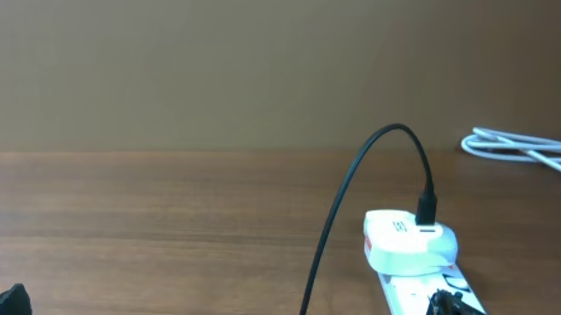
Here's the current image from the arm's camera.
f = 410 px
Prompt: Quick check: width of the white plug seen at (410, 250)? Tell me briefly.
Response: To fit around the white plug seen at (410, 250), the fingers should spread 0.070 m.

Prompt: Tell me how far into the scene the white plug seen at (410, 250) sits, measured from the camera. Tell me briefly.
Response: The camera sees the white plug seen at (410, 250) at a depth of 0.319 m.

